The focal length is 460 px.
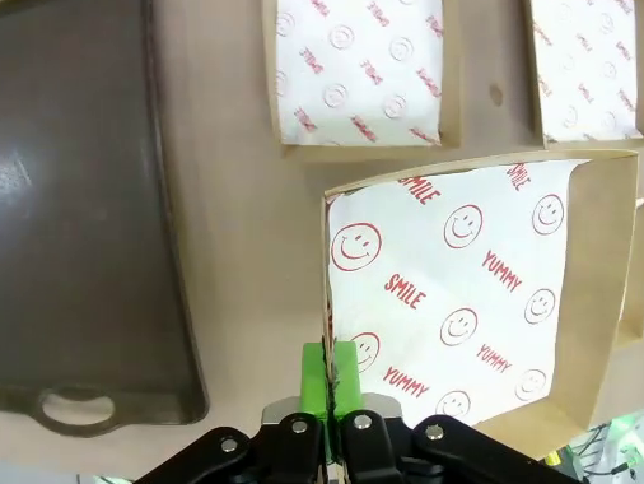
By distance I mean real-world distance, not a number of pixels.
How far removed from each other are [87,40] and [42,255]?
182mm

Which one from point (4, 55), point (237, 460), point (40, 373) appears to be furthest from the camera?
point (40, 373)

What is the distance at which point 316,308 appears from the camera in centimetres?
37.1

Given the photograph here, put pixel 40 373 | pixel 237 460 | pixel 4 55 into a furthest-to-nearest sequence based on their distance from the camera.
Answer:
pixel 40 373 > pixel 4 55 > pixel 237 460

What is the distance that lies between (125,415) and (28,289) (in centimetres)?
14.3

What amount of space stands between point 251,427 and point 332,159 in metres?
0.254

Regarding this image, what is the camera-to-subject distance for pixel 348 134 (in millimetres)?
333

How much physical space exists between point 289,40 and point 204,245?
0.551 ft

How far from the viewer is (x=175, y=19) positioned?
0.304 meters

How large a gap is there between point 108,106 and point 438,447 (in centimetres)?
32.8

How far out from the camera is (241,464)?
9.0 cm

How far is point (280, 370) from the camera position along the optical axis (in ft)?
1.269

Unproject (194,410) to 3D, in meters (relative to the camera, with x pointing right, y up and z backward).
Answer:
(-0.112, -0.147, -0.373)

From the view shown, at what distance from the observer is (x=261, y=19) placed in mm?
308

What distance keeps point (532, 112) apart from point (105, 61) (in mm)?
338

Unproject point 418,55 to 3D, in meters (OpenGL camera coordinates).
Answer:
(0.071, 0.138, -0.317)

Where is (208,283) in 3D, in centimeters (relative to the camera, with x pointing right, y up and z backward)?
(-9.2, -3.3, -36.2)

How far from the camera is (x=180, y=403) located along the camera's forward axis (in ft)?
1.252

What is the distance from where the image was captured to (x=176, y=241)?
1.136ft

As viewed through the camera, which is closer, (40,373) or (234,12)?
(234,12)

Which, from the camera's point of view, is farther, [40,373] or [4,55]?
[40,373]

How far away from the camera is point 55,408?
387 mm

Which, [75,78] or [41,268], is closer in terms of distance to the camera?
[75,78]
